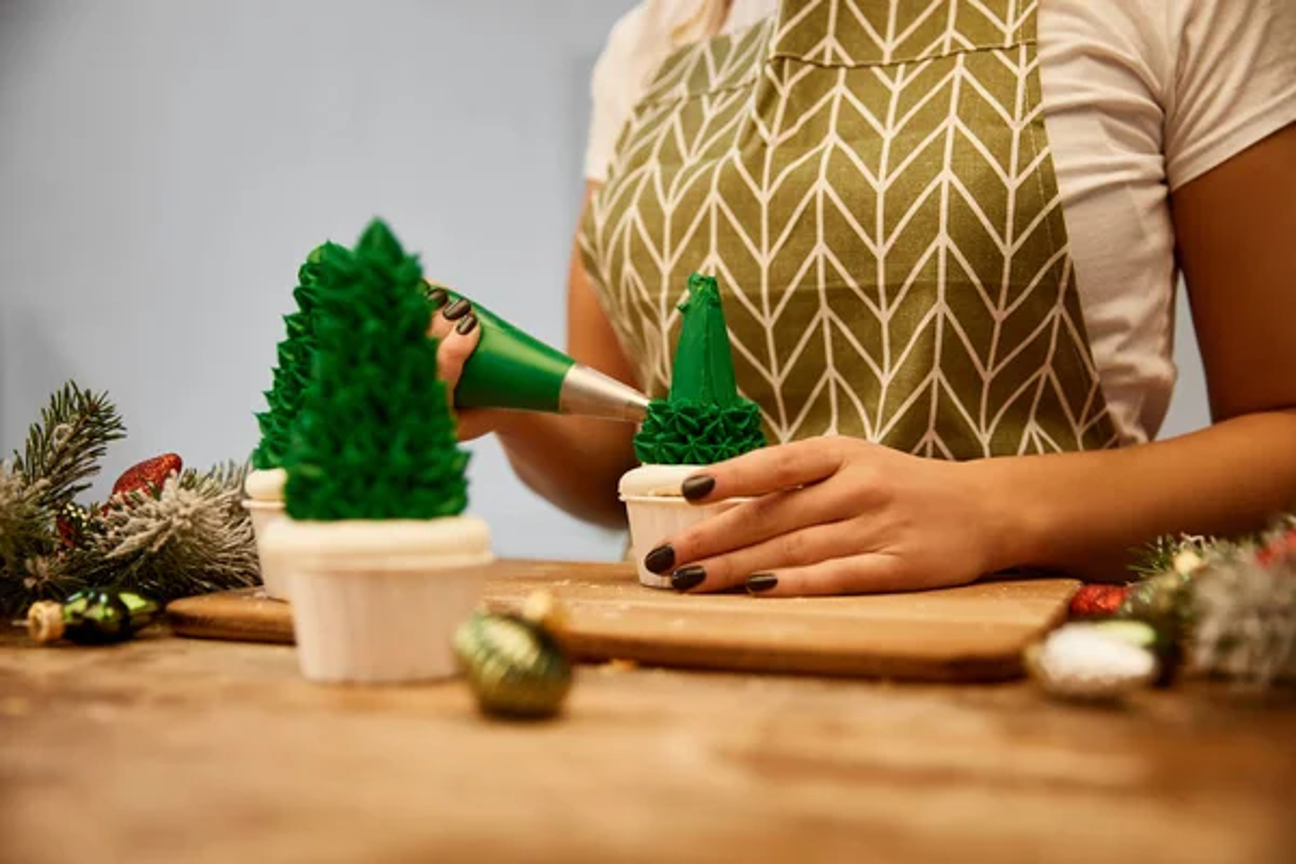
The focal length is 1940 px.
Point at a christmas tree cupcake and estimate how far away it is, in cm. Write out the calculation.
Position in the image: (379, 482)
Endpoints: (374, 223), (379, 681)
Apparent size = √((379 - 374)² + (681 - 223)²) = 458 px
True size ≈ 15.8 cm
Distance = focal length · true size / apparent size = 1940 · 15.8 / 458 = 66.9 cm
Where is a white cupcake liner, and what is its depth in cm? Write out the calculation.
Position in the image: (381, 595)
Endpoints: (292, 603), (484, 577)
Apparent size = √((484 - 292)² + (603 - 577)²) = 194 px
True size ≈ 6.6 cm
Distance = focal length · true size / apparent size = 1940 · 6.6 / 194 = 66.0 cm
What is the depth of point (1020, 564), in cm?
89.1
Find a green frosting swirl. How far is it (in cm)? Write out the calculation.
Position in the image: (374, 398)
Endpoints: (372, 225), (376, 517)
Apparent size = √((376 - 372)² + (517 - 225)²) = 292 px
True size ≈ 10.1 cm
Distance = focal length · true size / apparent size = 1940 · 10.1 / 292 = 67.1 cm
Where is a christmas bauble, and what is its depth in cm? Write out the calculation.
Position in the image: (93, 616)
Endpoints: (29, 623), (160, 610)
Apparent size = √((160 - 29)² + (623 - 610)²) = 132 px
True size ≈ 5.1 cm
Distance = focal length · true size / apparent size = 1940 · 5.1 / 132 = 75.0 cm
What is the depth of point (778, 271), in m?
1.029
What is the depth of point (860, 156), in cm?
100.4
